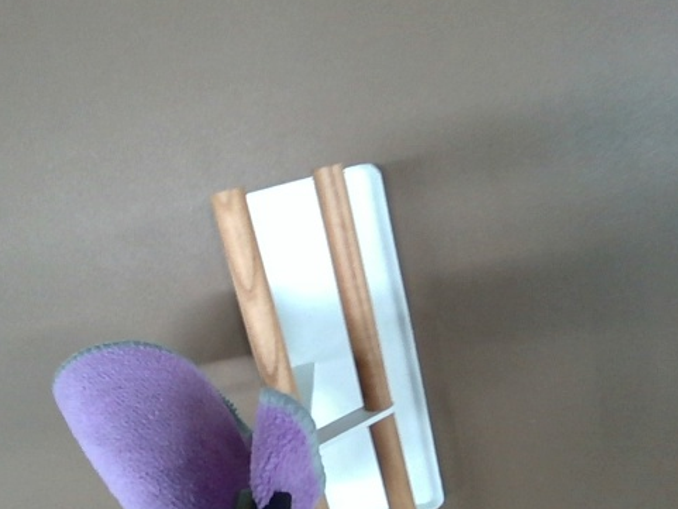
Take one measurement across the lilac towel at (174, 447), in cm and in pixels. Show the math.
Real size ≈ 7.6 cm
Edge pixels: (91, 461), (313, 425)
Size in the image = √((313 − 91)² + (461 − 425)²) = 225 px
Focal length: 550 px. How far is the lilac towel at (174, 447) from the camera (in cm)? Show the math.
Distance = focal length × real size / size in the image = 550 × 7.6 / 225 = 18.6 cm
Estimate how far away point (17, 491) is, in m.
0.425
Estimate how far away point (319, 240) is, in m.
0.343
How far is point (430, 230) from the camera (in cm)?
34.3
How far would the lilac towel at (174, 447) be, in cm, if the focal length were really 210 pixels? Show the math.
Distance = focal length × real size / size in the image = 210 × 7.6 / 225 = 7.1 cm
